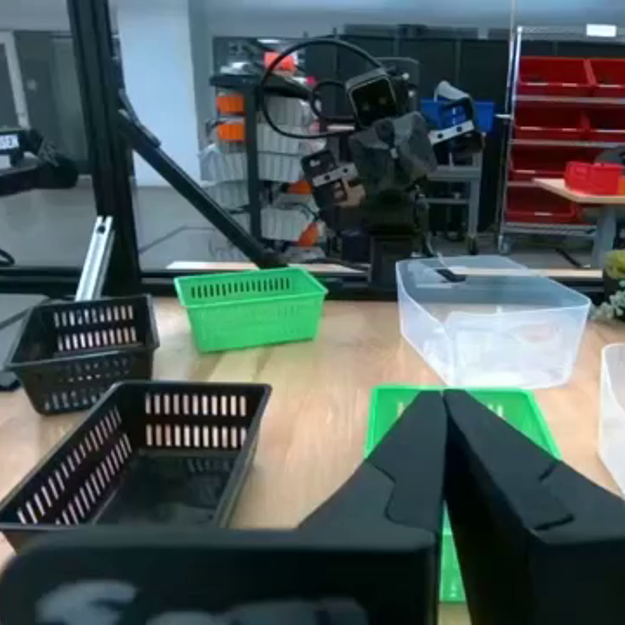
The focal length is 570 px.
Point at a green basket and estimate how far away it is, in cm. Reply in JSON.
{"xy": [252, 309], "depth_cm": 56.6}
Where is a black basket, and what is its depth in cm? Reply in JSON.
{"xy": [75, 365], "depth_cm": 43.5}
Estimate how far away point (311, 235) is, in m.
2.554
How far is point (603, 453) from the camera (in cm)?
41.0
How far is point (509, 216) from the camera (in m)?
3.630
